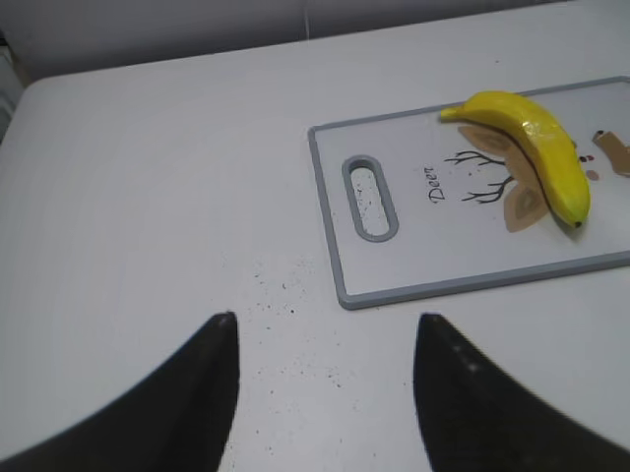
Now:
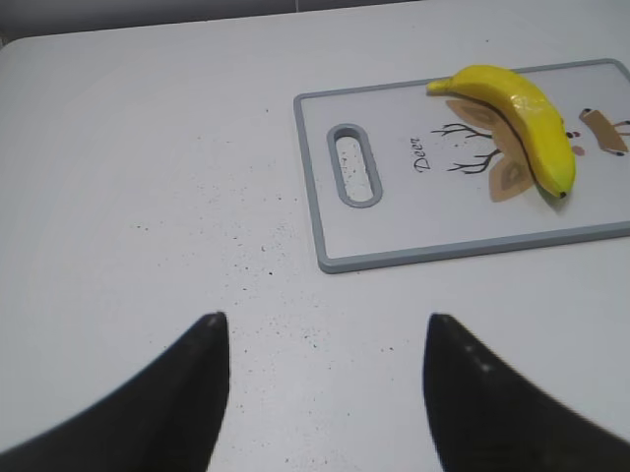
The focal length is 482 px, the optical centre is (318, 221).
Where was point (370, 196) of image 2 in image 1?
[386, 229]
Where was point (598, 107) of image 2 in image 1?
[611, 129]
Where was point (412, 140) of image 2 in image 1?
[426, 169]
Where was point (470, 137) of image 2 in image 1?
[483, 164]
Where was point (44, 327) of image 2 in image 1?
[79, 372]
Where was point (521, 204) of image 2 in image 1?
[537, 233]
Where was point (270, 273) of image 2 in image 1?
[292, 311]
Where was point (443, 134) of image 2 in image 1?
[456, 162]
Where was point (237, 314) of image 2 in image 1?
[262, 353]
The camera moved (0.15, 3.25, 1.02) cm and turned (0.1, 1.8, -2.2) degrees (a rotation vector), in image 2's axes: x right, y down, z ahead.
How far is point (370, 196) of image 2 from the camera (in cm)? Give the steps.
Same point in image 1: (386, 229)
Lens distortion: small
With the camera's turn undone = (386, 229) rotated by (-0.1, -1.8, 2.2) degrees = (370, 232)
Disparity in y = 232 - 196 = 36 px
Pixels from centre = 232 - 221 = 11 px
Depth = (focal length * move down - pixels from centre * move ahead) / disparity = (482 * 3.25 - 11 * 1.02) / 36 = (1566.5 - 11.22) / 36 = 1555.28 / 36 = 43.2 cm
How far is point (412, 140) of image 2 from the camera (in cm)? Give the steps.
Same point in image 1: (426, 169)
Lens distortion: small
With the camera's turn undone = (426, 169) rotated by (-0.1, -1.8, 2.2) degrees = (412, 174)
Disparity in y = 174 - 140 = 34 px
Pixels from centre = 174 - 221 = -47 px
Depth = (focal length * move down - pixels from centre * move ahead) / disparity = (482 * 3.25 - (-47) * 1.02) / 34 = (1566.5 - (-47.94)) / 34 = 1614.44 / 34 = 47.5 cm
